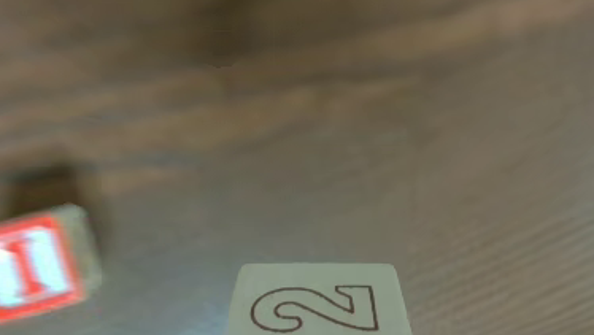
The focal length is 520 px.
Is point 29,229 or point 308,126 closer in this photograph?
point 29,229

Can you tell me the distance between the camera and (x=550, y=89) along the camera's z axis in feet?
0.729

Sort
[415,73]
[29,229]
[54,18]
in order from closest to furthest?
[29,229] < [54,18] < [415,73]

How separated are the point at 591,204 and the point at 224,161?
0.163 m

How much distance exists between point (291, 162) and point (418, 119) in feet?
0.183

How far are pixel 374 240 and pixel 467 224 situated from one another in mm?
42

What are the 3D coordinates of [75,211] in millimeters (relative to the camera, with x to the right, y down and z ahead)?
(-82, 17, 193)

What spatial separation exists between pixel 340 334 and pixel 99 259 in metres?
0.145

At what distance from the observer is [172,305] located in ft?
0.660

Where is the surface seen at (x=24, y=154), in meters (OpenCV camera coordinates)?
(-0.101, -0.004, 0.192)

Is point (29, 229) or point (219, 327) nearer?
point (29, 229)

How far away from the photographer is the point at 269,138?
20.5 cm

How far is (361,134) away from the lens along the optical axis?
21.1cm

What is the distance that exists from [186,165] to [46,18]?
0.073 meters

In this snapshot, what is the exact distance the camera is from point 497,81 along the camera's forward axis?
21.8cm

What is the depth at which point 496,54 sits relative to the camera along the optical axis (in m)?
0.218

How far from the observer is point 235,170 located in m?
0.204

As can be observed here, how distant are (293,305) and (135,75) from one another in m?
0.141

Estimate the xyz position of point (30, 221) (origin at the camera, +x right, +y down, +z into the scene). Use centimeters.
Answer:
(-8.5, 1.7, 16.4)

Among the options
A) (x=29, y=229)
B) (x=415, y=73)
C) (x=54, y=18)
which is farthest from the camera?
(x=415, y=73)

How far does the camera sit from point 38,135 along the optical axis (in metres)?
0.193

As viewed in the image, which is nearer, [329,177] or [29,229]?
[29,229]

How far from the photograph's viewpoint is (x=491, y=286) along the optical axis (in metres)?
0.220
